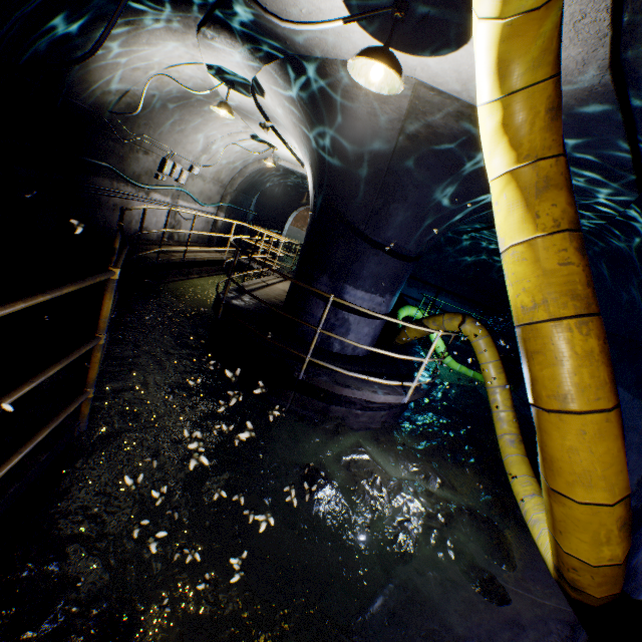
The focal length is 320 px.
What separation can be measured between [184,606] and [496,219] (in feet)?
11.9

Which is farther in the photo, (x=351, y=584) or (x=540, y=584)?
(x=540, y=584)

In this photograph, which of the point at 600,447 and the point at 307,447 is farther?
the point at 307,447

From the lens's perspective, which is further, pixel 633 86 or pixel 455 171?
pixel 455 171

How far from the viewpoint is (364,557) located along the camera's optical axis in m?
3.43

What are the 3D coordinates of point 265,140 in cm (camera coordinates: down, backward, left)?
(-518, -923, 160)

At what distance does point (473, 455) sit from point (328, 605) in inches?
159

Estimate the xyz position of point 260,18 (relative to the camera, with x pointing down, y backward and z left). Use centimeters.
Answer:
(-316, -335, 63)

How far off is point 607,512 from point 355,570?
243 centimetres

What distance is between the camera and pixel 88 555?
2545 mm

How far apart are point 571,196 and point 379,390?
3.82m

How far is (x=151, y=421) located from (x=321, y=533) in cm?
248

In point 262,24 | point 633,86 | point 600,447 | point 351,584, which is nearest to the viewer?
point 600,447

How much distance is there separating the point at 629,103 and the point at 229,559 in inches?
206

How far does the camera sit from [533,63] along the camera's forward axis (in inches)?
67.1

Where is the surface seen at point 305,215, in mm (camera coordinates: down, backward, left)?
(-10591, -32125, 1556)

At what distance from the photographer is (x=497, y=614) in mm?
3096

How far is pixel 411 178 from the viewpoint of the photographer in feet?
15.4

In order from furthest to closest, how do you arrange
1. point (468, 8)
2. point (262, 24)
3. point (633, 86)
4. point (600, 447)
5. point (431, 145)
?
1. point (431, 145)
2. point (262, 24)
3. point (633, 86)
4. point (468, 8)
5. point (600, 447)

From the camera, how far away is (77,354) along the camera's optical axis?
79.9 inches

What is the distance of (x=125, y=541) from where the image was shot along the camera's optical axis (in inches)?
108

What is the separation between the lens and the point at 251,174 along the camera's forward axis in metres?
12.6

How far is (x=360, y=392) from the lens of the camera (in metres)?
4.88
